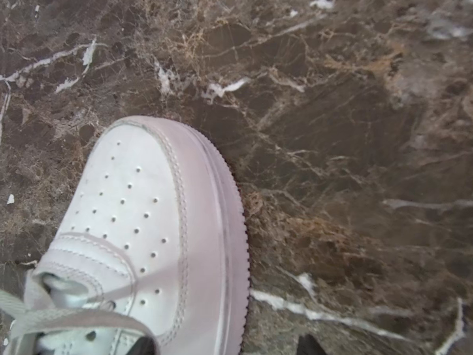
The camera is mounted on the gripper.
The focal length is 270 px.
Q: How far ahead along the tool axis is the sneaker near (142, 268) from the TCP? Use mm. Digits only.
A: 26
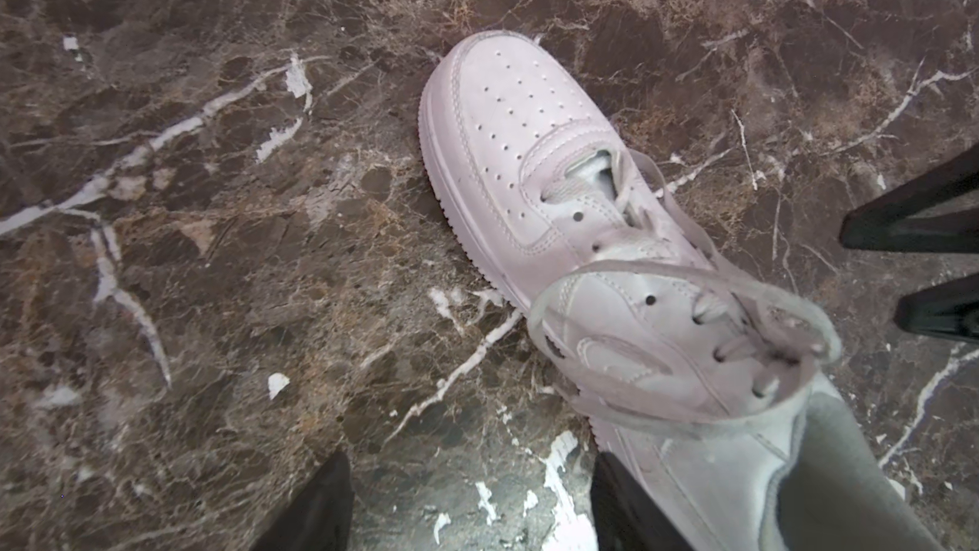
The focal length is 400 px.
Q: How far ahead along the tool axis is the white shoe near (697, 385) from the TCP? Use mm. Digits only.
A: 37
